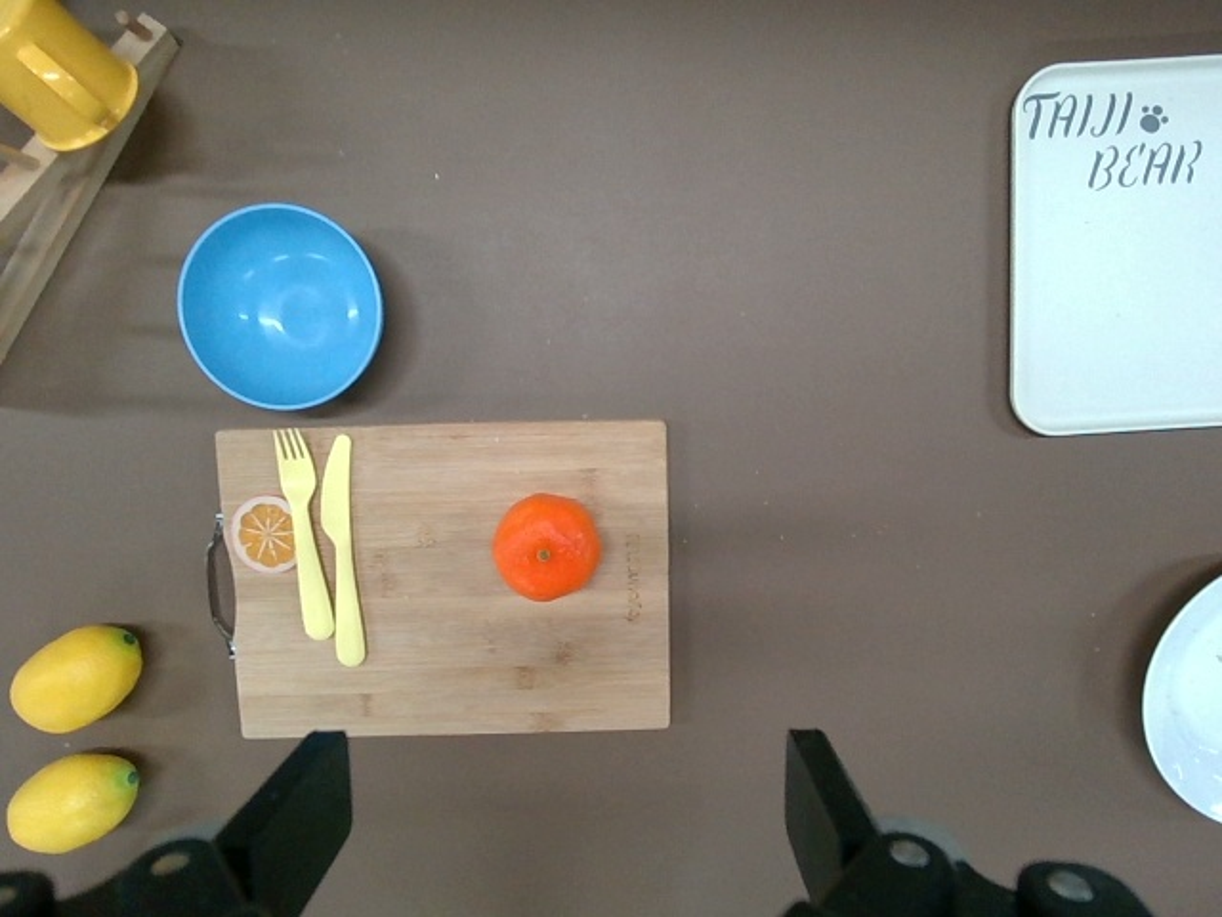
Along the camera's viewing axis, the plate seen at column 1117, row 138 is 0.538 meters out.
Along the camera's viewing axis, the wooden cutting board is 0.560 meters out.
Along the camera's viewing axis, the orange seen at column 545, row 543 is 0.494 meters out.
